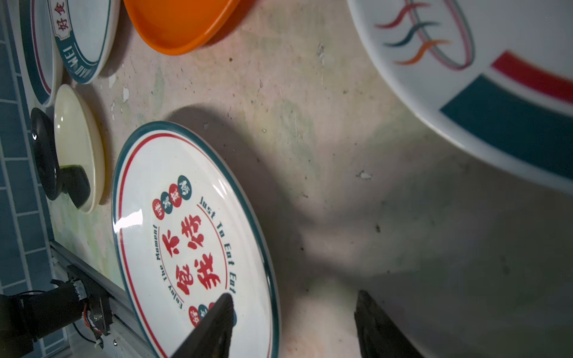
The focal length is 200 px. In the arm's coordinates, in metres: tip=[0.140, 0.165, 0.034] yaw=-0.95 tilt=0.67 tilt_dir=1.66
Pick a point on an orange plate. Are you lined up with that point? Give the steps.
Orange plate: pixel (176, 25)
Spot straight below the gripper: (313, 277)
Error right in the image ≈ -0.087 m
Error up in the image ≈ 0.138 m
Image right, in the arm's axes = (cos(yaw), sin(yaw)) = (cos(-0.95), sin(-0.95)) = (0.582, -0.813)
Image up, in the arm's axes = (-sin(yaw), cos(yaw)) = (0.813, 0.582)
Move = error right * image right + error up * image up = -0.087 * (0.582, -0.813) + 0.138 * (0.813, 0.582) = (0.062, 0.151) m
Target = tip + move = (0.140, 0.165) + (0.062, 0.151) = (0.202, 0.316) m
Length of the move = sqrt(0.062^2 + 0.151^2) = 0.163 m
Lined up (within 0.02 m)? 0.163 >= 0.02, so no
